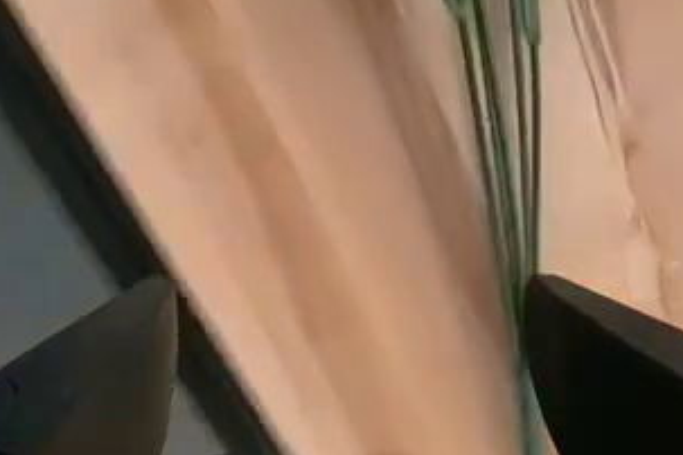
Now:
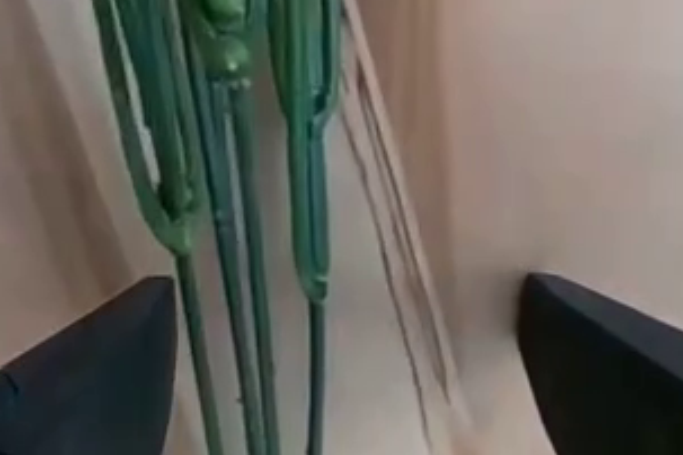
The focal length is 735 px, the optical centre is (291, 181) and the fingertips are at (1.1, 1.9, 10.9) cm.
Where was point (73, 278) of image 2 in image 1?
[378, 49]
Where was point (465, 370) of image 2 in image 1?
[631, 77]
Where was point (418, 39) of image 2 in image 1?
out of view
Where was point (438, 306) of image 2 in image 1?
[607, 42]
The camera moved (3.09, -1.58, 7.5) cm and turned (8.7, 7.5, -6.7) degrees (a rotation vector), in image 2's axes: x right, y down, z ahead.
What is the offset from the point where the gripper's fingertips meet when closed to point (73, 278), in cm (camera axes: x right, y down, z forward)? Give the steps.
In image 1: (378, 49)
Lens distortion: small
With the camera's turn undone = (378, 49) rotated by (-8.7, -7.5, 6.7) degrees = (289, 168)
Shift in x = 289 - 73 = 216 px
Pixels from centre = 289 - 291 = -2 px
Depth = (focal length * move right - pixels from centre * move ahead) / shift = (735 * 3.09 - (-2) * 7.5) / 216 = (2271.15 - (-15)) / 216 = 2286.15 / 216 = 10.6 cm
Right of the camera = (x - centre x) * depth / focal length = (73 - 291) * 10.6 / 735 = -3.1 cm
Down from the camera = (y - centre y) * depth / focal length = (278 - 181) * 10.6 / 735 = 1.4 cm
From the fingertips = (right, down, depth) - fingertips = (-3.1, 1.4, 10.6) - (1.1, 1.9, 10.9) = (-4.2, -0.5, -0.3) cm
Between the fingers? maybe
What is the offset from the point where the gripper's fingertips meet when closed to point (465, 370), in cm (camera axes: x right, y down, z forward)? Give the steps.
In image 1: (631, 77)
Lens distortion: small
With the camera's turn undone = (631, 77) rotated by (-8.7, -7.5, 6.7) degrees = (522, 224)
Shift in y = 224 - 370 = -146 px
Pixels from centre = 224 - 181 = 43 px
Depth = (focal length * move down - pixels from centre * move ahead) / shift = (735 * (-1.58) - 43 * 7.5) / (-146) = (-1161.3 - 322.5) / (-146) = -1483.8 / (-146) = 10.2 cm
Right of the camera = (x - centre x) * depth / focal length = (465 - 291) * 10.2 / 735 = 2.4 cm
Down from the camera = (y - centre y) * depth / focal length = (370 - 181) * 10.2 / 735 = 2.6 cm
From the fingertips = (right, down, depth) - fingertips = (2.4, 2.6, 10.2) - (1.1, 1.9, 10.9) = (1.3, 0.7, -0.7) cm
Between the fingers? yes
